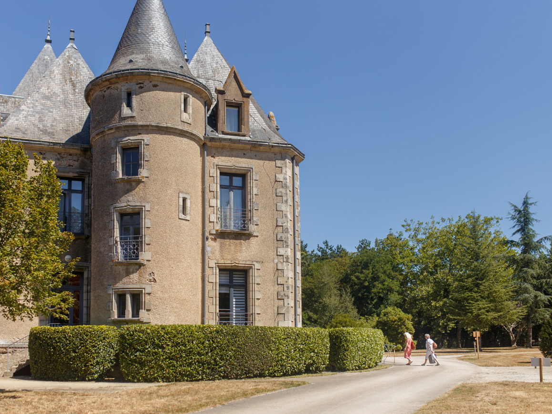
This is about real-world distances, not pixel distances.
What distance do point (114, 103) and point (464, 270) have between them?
37.4m

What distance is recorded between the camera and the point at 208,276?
2031 cm

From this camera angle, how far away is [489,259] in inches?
1621

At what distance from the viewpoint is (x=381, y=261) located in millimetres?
56871

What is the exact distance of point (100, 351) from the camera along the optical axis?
16.5 meters

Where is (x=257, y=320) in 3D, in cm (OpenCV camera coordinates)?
(-70, 422, 2054)

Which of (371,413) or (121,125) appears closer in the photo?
(371,413)

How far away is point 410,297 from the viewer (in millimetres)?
55742

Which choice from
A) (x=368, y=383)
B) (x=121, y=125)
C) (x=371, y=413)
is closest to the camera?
(x=371, y=413)

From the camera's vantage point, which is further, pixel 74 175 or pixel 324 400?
pixel 74 175

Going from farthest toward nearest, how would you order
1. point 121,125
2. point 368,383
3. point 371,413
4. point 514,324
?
point 514,324, point 121,125, point 368,383, point 371,413

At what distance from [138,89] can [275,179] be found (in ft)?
20.5

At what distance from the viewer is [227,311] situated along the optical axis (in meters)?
20.6

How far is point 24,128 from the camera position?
69.3 feet

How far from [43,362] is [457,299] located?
3203 cm

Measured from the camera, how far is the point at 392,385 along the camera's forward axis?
51.4ft

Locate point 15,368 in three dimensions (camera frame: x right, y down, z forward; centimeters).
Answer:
(-882, 548, 1859)

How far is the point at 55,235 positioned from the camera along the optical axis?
13363 millimetres

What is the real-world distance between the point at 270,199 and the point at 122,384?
360 inches

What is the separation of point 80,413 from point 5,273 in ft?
11.8

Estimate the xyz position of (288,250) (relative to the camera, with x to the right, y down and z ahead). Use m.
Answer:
(0.49, 1.71, 21.52)

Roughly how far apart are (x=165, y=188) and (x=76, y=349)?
612 centimetres

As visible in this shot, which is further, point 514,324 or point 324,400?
point 514,324
